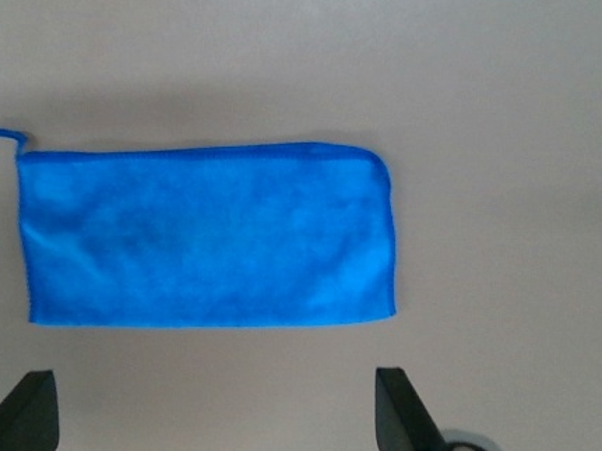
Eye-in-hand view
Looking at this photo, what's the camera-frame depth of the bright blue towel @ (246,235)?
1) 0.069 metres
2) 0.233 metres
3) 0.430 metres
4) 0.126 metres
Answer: 3
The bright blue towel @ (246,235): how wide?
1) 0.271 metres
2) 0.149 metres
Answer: 2
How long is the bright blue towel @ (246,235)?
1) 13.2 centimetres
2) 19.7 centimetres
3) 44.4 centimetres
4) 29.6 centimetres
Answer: 4
